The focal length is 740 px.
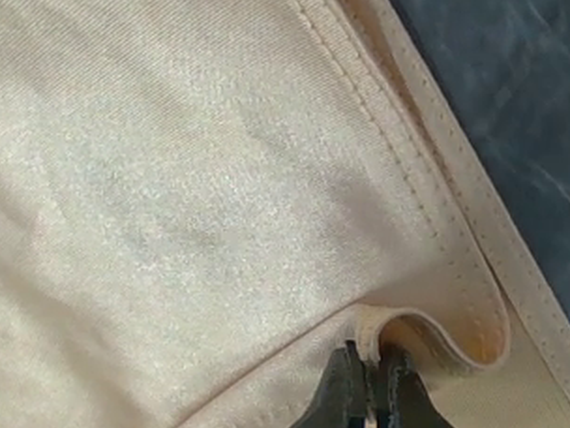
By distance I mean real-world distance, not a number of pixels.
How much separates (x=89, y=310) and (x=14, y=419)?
42mm

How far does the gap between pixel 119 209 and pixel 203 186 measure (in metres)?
0.019

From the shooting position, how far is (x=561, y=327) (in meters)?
0.135

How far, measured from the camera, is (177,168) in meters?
0.145

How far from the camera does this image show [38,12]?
0.479 ft

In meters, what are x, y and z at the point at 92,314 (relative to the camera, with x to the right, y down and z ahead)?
(-0.040, 0.022, 0.162)

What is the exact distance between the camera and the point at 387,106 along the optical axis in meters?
0.130

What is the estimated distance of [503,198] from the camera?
0.433 feet

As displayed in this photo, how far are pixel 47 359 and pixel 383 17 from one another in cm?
10.7

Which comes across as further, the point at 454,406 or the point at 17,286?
the point at 17,286

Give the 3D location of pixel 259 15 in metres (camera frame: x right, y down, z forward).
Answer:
(-0.004, -0.034, 0.131)

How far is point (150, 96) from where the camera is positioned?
0.468ft

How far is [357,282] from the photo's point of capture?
143 mm

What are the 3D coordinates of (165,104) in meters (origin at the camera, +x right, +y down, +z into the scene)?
(-0.022, -0.020, 0.142)

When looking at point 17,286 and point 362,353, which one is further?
point 17,286

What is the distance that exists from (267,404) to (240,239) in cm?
4.0

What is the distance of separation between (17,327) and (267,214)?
6.8cm

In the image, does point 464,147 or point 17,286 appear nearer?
point 464,147

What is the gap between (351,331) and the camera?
0.480ft

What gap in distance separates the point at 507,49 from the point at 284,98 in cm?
4.0

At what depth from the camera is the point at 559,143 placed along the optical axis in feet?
0.413
